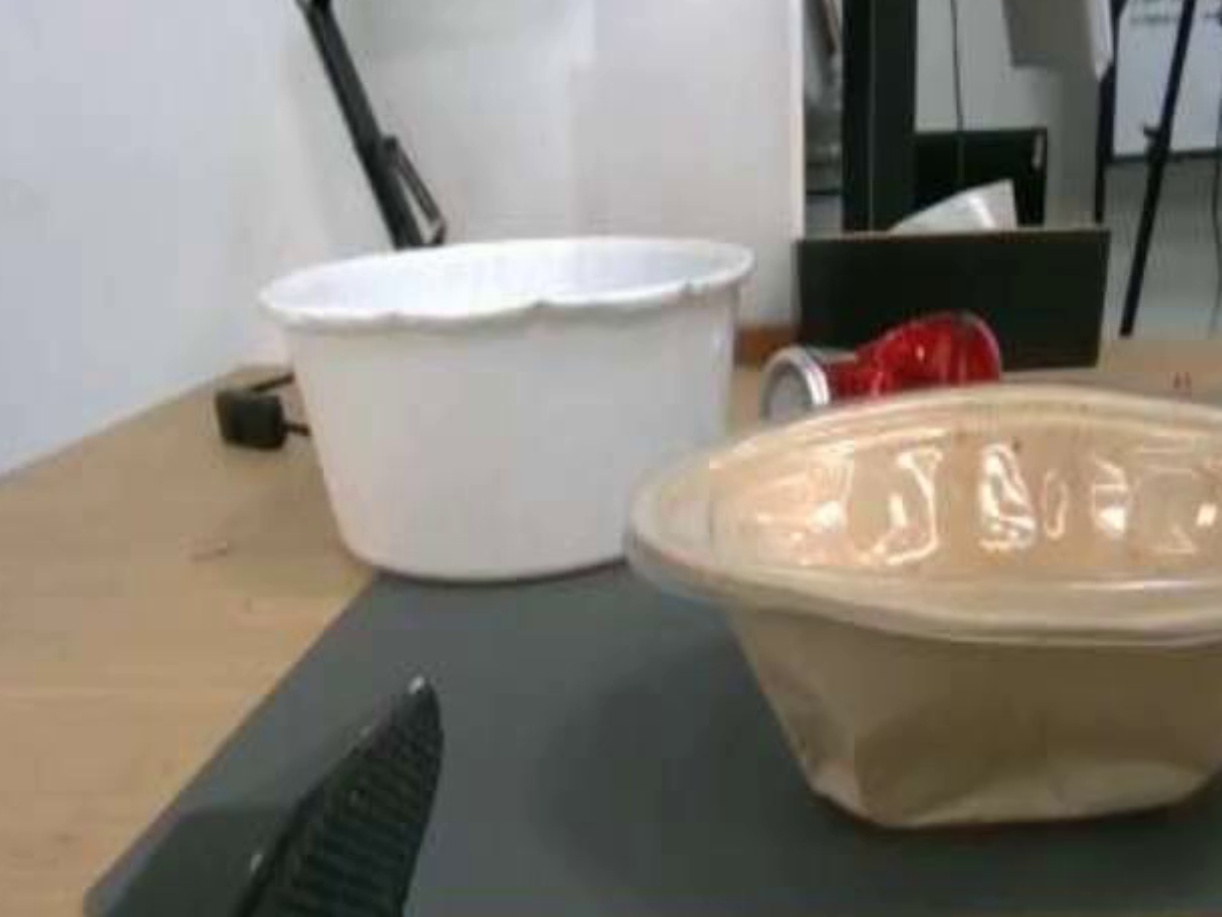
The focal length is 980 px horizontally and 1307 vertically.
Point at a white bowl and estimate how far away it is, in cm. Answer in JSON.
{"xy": [493, 387], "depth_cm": 38.3}
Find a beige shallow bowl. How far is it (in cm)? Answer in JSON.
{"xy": [989, 588], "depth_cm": 20.5}
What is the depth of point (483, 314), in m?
0.369
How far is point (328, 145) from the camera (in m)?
0.794
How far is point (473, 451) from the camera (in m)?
0.395
